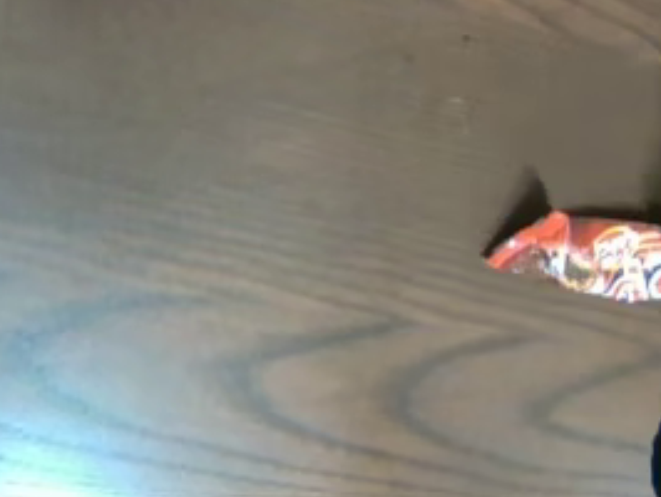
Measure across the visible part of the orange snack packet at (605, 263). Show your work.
Physical size ≈ 4.5 cm
Edges: (602, 294), (611, 220)
Size in pixels = √((611 − 602)² + (294 − 220)²) = 75 px
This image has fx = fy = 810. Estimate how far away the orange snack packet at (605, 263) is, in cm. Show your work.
Depth = focal length × physical size ÷ size in pixels = 810 × 4.5 ÷ 75 = 48.6 cm
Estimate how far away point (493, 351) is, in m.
0.47
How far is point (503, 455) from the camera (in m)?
0.48
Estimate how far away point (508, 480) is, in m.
0.48
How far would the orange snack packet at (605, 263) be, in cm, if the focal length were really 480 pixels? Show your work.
Depth = focal length × physical size ÷ size in pixels = 480 × 4.5 ÷ 75 = 28.8 cm
